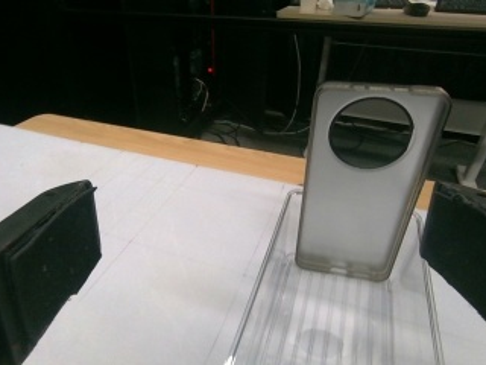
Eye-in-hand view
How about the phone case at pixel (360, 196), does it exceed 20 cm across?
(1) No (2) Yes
1
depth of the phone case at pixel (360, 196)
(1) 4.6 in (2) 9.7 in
2
